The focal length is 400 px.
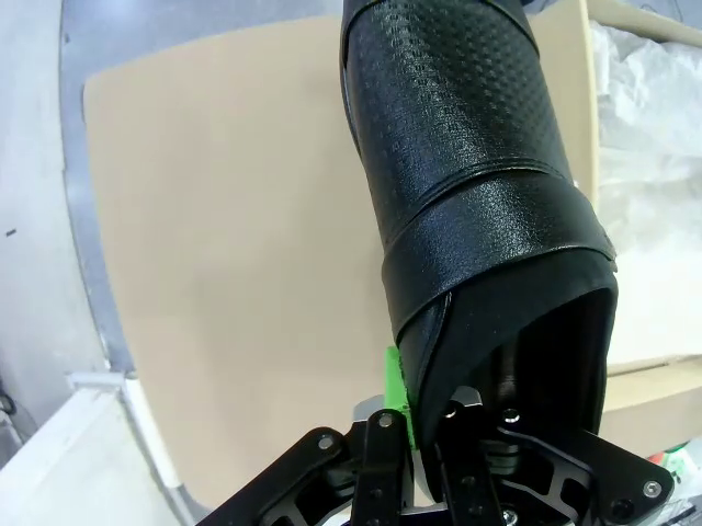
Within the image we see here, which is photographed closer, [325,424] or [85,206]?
[325,424]

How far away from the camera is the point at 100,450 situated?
1.272 meters

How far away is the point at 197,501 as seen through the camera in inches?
19.67

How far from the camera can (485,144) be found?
9.7 centimetres

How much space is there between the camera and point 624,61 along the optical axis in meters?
0.229

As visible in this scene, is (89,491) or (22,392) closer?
(89,491)

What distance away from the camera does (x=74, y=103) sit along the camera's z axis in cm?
117.5

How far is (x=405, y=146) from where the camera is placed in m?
0.107

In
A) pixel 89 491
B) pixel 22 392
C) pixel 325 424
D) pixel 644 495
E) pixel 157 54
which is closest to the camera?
pixel 644 495

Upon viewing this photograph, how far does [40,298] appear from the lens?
4.589ft

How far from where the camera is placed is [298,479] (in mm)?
91

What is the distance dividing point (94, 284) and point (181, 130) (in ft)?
4.529

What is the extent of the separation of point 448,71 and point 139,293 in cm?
40.9

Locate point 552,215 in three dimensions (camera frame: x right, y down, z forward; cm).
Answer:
(4.9, -1.4, 9.0)

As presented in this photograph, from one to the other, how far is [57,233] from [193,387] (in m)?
1.385

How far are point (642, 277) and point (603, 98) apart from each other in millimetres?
169

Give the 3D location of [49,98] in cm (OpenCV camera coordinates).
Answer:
(-122.8, -69.2, 115.2)

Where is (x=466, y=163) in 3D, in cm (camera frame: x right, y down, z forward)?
(2.9, -2.7, 9.7)

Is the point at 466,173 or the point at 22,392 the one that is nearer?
the point at 466,173

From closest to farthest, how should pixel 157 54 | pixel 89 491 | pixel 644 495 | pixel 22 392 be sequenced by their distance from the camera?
pixel 644 495 → pixel 157 54 → pixel 89 491 → pixel 22 392

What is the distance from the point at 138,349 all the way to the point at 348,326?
25.5cm

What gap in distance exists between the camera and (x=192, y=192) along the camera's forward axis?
36.6 centimetres

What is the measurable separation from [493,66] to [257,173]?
0.959 ft
